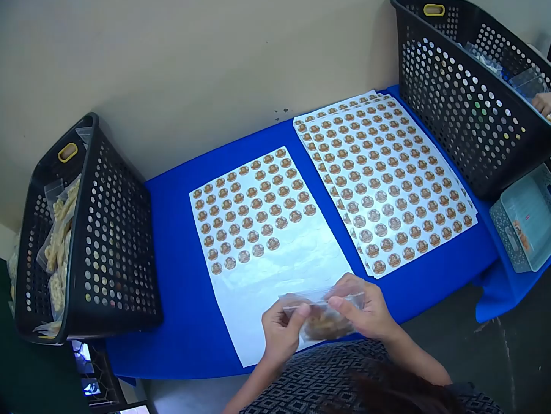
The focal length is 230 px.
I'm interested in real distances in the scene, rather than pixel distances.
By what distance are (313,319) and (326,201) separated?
325 mm

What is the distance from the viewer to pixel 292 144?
0.65m

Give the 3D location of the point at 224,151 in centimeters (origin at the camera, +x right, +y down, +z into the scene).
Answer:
(-15.5, -16.6, 67.4)

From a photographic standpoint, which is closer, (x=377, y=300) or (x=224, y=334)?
(x=377, y=300)

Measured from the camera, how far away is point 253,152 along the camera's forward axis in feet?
2.20

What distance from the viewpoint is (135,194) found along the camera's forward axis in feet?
1.90

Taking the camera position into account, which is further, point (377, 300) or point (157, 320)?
point (157, 320)

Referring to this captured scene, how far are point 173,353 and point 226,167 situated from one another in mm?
556

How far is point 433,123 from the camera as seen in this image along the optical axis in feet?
1.63

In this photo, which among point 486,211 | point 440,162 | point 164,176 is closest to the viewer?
point 486,211

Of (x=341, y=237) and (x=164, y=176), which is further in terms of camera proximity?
(x=164, y=176)

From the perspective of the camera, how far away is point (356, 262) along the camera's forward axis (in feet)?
1.58

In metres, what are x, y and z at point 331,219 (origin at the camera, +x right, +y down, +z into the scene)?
(0.131, 0.030, 0.537)

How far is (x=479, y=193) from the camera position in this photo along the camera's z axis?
41.2 cm

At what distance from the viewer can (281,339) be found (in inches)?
10.29

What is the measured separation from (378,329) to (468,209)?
1.450ft

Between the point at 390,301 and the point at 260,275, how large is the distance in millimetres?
300

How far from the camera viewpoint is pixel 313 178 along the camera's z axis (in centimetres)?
59.2

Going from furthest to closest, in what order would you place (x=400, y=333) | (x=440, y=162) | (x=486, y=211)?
(x=440, y=162), (x=486, y=211), (x=400, y=333)

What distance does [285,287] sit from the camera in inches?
19.75

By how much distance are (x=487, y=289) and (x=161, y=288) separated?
941 millimetres

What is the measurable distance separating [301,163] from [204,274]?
0.39 metres

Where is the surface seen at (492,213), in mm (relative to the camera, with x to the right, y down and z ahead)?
(552, 28, 400)
